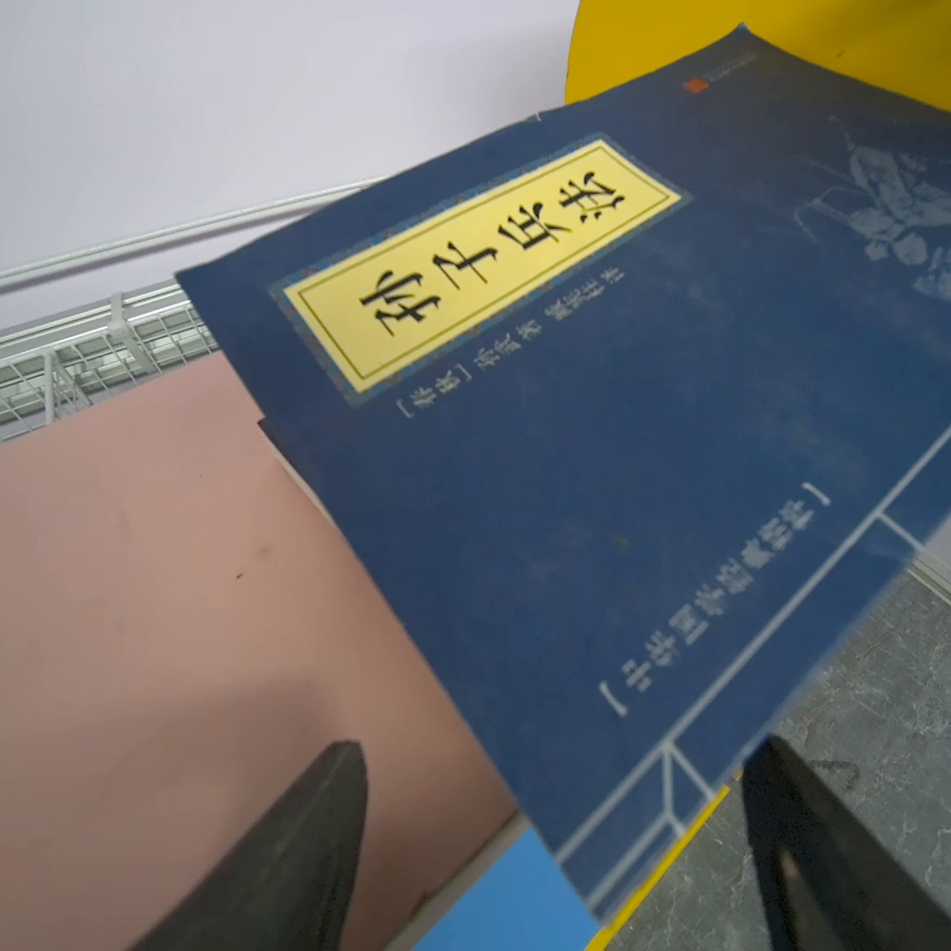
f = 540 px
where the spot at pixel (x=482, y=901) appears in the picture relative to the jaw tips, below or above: below
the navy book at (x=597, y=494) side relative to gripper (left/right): right
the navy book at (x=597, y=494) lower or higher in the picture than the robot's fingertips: higher
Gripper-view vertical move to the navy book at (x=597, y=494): up
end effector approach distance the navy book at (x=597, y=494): 24 mm
